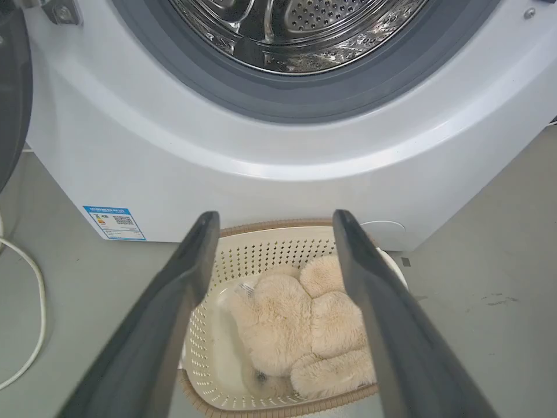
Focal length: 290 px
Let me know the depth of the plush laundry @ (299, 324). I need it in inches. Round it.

16 in

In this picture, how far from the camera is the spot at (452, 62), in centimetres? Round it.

27 cm

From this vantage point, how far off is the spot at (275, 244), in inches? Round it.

19 in

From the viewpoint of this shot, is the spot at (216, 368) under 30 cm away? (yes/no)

no

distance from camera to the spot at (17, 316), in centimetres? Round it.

47 cm

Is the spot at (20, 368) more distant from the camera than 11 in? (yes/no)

yes

